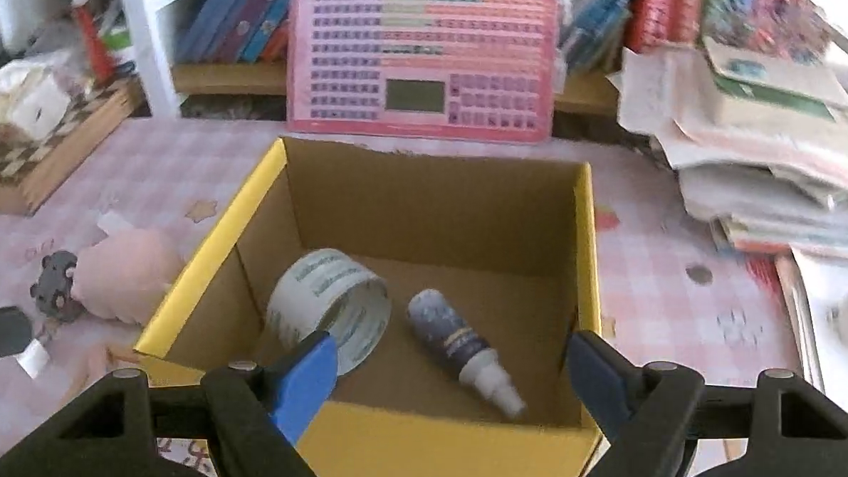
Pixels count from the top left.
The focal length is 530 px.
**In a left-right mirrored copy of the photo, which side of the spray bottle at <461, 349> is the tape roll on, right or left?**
Right

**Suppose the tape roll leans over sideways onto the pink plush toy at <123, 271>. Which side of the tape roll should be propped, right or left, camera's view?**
Left

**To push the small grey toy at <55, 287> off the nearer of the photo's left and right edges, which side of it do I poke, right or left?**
Right

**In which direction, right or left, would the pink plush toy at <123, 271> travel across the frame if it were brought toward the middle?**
Right

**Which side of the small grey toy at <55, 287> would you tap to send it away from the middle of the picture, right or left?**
Right

